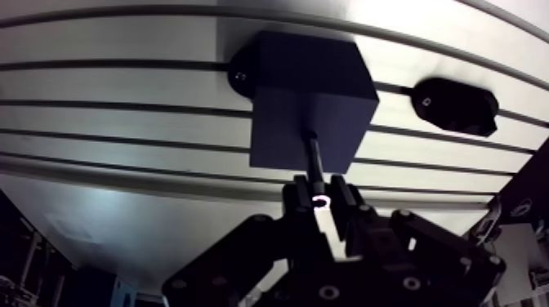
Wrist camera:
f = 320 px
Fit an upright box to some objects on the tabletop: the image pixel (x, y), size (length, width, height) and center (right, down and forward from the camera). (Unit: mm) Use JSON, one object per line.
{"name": "black plastic mount", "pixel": [448, 104], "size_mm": [102, 35, 41], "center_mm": [173, -45, 245]}

